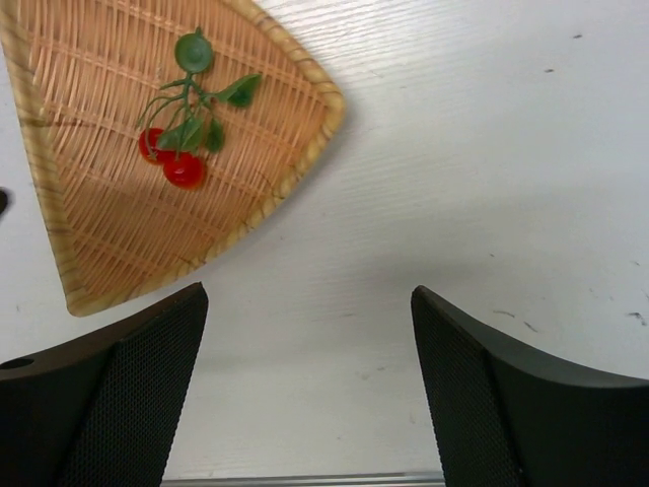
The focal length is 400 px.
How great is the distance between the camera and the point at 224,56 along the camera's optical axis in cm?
25.2

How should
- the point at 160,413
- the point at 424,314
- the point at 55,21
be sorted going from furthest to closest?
the point at 55,21 > the point at 424,314 > the point at 160,413

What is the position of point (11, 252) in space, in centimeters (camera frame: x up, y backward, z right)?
(-0.2, -34.1, -27.2)

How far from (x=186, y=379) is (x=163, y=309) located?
0.03 m

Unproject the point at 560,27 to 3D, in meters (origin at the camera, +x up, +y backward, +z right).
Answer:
(0.128, -0.227, 0.136)

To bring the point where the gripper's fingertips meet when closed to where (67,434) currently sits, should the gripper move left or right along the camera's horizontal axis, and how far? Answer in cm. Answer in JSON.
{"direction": "left", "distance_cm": 4.0}

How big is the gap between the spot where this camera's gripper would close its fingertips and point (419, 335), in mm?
43

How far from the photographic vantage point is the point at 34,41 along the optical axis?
25.4 cm

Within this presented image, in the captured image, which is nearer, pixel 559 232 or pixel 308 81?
pixel 308 81

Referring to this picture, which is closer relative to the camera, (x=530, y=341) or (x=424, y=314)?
(x=424, y=314)

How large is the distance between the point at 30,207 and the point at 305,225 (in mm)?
232

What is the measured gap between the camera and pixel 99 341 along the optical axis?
92mm

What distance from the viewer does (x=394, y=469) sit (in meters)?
0.34

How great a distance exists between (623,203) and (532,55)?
0.11 m

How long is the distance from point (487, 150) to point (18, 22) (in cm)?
30.7

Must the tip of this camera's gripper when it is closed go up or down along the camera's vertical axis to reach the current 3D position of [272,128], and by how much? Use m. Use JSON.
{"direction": "up", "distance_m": 0.095}

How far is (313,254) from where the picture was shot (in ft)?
0.97

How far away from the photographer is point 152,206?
0.29 m

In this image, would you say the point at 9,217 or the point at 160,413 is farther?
the point at 9,217

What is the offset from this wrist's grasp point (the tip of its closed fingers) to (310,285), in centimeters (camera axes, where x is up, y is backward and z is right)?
(-1.1, -15.3, -0.4)

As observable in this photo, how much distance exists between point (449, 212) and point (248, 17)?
174 millimetres

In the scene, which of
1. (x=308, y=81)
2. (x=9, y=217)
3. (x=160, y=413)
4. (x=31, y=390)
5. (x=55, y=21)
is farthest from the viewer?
(x=9, y=217)

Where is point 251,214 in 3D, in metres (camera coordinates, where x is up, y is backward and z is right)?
(0.023, -0.259, -0.047)

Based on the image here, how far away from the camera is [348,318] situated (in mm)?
306

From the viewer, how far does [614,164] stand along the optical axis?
0.24 m

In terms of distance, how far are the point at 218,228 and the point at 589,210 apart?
0.24 meters

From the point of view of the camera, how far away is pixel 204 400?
355 millimetres
